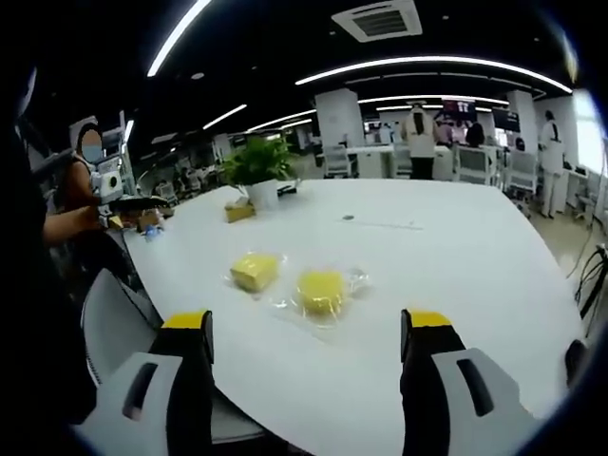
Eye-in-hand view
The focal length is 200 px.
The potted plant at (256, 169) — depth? approx. 0.819 m
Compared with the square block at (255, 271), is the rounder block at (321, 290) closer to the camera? yes
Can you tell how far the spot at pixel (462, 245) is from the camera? approx. 0.384 m
